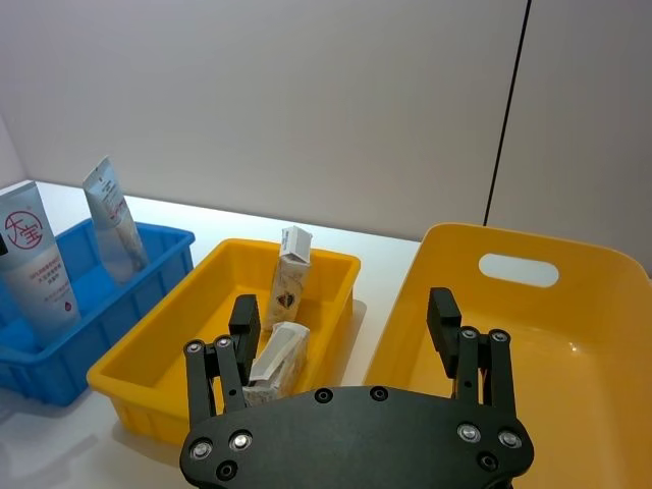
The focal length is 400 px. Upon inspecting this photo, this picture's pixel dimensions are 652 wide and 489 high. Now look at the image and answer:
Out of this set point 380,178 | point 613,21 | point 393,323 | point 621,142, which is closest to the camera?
point 393,323

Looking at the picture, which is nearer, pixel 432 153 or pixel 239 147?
pixel 432 153

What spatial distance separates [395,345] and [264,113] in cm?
42.5

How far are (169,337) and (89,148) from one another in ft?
1.750

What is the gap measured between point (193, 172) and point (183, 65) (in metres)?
0.181

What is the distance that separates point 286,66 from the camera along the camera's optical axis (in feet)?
1.860

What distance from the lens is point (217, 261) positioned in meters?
0.483

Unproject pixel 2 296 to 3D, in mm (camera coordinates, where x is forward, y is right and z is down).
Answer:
(460, -377, 62)

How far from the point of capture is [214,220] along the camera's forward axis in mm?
699

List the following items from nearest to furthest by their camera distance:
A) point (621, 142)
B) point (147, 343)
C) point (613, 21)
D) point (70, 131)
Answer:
1. point (147, 343)
2. point (613, 21)
3. point (621, 142)
4. point (70, 131)

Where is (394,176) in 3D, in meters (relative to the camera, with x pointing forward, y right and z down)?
(0.607, 0.102, -0.102)

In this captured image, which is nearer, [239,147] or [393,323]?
[393,323]

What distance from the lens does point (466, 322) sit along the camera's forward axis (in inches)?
18.73

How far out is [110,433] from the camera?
0.354 m

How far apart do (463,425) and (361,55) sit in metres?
0.518

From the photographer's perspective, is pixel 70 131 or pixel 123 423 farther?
pixel 70 131

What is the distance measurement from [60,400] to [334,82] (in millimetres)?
493

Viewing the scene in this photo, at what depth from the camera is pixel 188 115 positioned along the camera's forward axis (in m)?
0.655

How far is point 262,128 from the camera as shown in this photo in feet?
2.067

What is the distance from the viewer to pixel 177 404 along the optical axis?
292mm

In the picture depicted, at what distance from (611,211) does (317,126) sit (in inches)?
16.66

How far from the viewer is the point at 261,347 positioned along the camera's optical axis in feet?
1.413

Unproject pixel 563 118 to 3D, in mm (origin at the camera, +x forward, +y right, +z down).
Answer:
(490, 292, -155)
